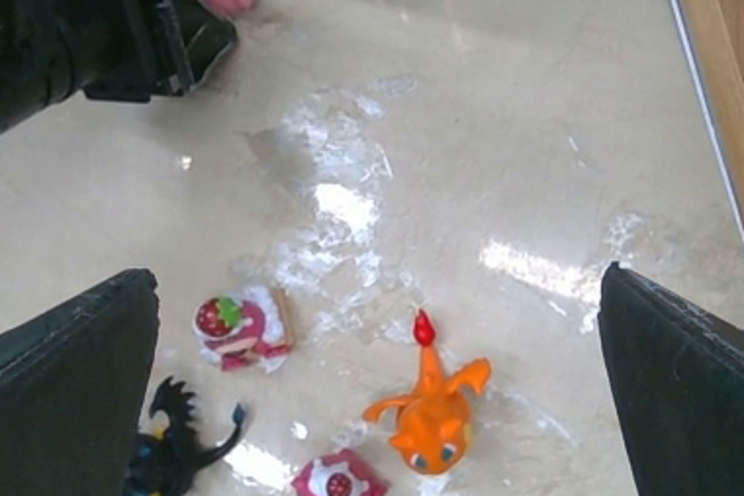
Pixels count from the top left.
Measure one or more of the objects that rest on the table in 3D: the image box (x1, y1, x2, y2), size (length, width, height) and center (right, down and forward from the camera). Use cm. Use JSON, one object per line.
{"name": "orange toy figure", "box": [362, 312, 491, 474], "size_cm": [6.9, 5.5, 5.8], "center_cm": [3.5, 8.1, 42.8]}

